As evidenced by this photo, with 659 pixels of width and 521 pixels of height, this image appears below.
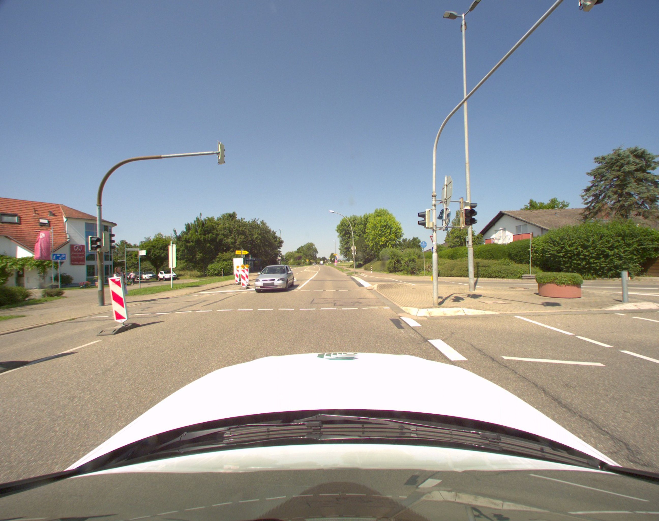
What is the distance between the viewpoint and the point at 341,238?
70.2 metres

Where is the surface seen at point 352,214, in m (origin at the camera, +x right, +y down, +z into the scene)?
(5.26, -12.27, 69.47)

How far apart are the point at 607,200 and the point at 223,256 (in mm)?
41692

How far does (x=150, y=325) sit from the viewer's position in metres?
6.26

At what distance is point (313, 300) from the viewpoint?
31.5 feet

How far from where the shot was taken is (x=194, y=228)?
39.2 meters

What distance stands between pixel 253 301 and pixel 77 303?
886 cm

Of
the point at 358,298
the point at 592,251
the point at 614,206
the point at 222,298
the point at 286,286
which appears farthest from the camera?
the point at 614,206

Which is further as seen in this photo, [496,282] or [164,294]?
[496,282]

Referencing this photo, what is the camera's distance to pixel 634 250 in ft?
43.2

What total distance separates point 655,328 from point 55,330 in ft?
46.0

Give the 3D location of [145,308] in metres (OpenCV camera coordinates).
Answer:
(-6.96, 1.82, 9.11)

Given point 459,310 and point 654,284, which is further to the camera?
point 654,284

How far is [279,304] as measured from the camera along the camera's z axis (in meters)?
8.80

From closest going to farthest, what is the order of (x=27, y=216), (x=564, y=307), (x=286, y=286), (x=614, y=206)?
1. (x=564, y=307)
2. (x=286, y=286)
3. (x=614, y=206)
4. (x=27, y=216)

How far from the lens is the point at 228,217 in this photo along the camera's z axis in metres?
47.5

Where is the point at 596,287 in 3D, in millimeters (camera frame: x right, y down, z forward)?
(12016, 1289, 11275)

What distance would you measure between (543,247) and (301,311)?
1752cm

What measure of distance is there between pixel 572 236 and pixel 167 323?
2050 cm

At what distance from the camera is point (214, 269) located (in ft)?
125

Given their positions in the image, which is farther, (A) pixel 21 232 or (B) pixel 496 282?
(A) pixel 21 232

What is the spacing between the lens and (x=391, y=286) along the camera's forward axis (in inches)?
541

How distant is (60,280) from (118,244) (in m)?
63.2
